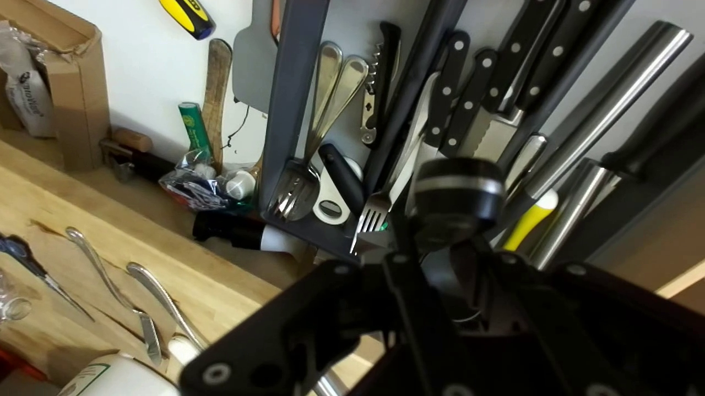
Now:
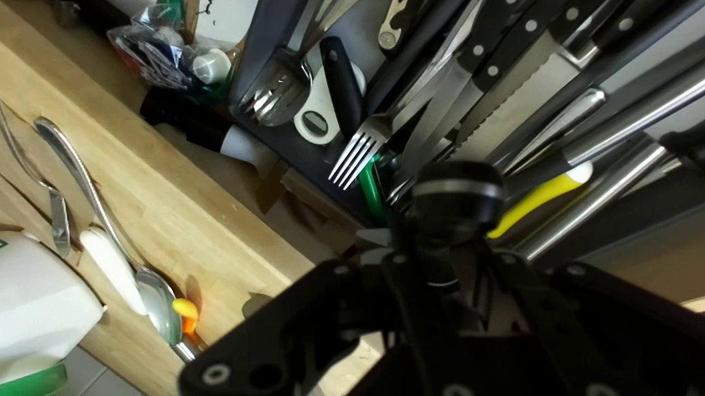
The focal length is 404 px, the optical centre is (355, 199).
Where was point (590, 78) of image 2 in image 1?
[526, 130]
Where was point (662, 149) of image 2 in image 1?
[602, 169]
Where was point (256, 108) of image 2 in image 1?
[281, 208]
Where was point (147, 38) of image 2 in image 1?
[189, 178]
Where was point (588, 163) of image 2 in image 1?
[551, 190]
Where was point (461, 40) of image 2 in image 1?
[421, 126]
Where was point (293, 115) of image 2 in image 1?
[311, 206]
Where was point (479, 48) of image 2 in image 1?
[436, 129]
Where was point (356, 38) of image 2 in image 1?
[344, 141]
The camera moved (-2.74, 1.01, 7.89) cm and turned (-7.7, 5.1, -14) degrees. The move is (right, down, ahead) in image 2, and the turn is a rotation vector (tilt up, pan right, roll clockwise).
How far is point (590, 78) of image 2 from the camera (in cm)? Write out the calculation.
Match in image 1: (526, 130)
Lens distortion: small
Without the rotation = (526, 130) rotated by (7.7, -5.1, 14) degrees = (507, 116)
Disparity in x = 507 - 590 = -83 px
Pixels from centre = 507 - 355 = 152 px
Depth = (focal length * move right - pixels from centre * move ahead) / disparity = (404 * (-2.74) - 152 * 7.89) / (-83) = (-1106.96 - 1199.28) / (-83) = -2306.24 / (-83) = 27.8 cm
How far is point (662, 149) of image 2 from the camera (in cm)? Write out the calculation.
Match in image 1: (602, 169)
Lens distortion: small
Without the rotation = (602, 169) rotated by (7.7, -5.1, 14) degrees = (564, 171)
Disparity in x = 564 - 662 = -98 px
Pixels from centre = 564 - 355 = 209 px
Depth = (focal length * move right - pixels from centre * move ahead) / disparity = (404 * (-2.74) - 209 * 7.89) / (-98) = (-1106.96 - 1649.01) / (-98) = -2755.97 / (-98) = 28.1 cm
